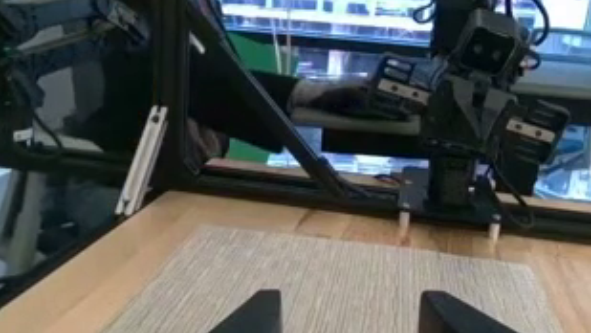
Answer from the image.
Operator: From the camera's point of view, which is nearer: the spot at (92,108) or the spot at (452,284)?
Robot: The spot at (452,284).
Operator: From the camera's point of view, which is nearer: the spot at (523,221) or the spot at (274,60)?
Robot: The spot at (523,221).
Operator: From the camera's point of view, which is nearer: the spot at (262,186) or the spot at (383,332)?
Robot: The spot at (383,332).
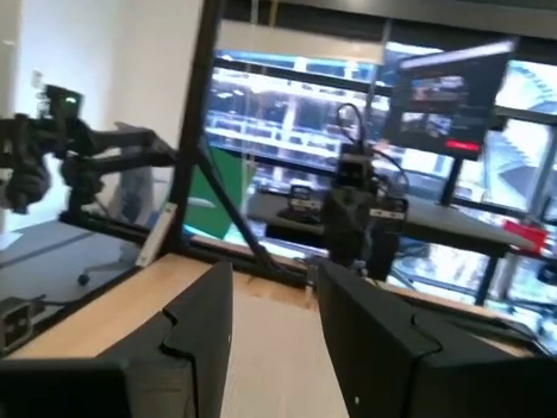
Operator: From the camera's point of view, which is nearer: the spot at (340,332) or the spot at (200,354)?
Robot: The spot at (200,354).
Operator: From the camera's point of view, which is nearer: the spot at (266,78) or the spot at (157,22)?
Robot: The spot at (157,22).
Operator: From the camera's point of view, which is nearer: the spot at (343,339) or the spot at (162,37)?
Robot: The spot at (343,339).
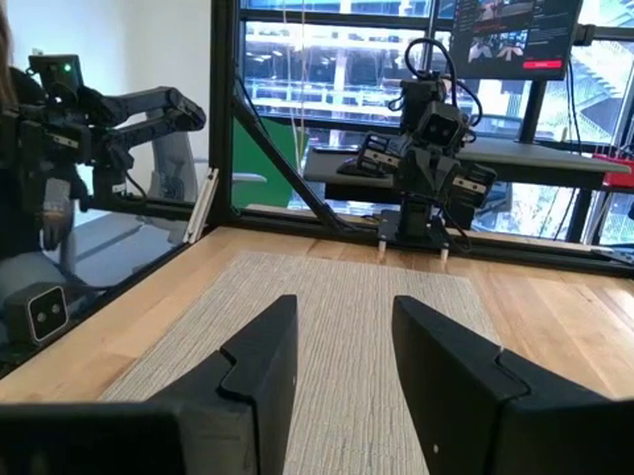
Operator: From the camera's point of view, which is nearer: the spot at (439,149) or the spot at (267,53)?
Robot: The spot at (439,149).
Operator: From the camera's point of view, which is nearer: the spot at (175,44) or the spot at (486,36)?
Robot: The spot at (486,36).
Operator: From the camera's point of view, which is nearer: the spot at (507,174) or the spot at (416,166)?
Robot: The spot at (416,166).
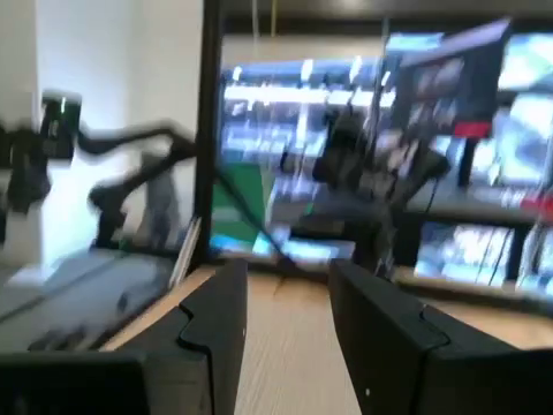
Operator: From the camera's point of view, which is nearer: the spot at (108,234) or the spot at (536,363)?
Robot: The spot at (536,363).
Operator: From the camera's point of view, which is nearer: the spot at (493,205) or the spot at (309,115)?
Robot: The spot at (493,205).
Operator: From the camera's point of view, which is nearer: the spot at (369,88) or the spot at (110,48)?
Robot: The spot at (110,48).
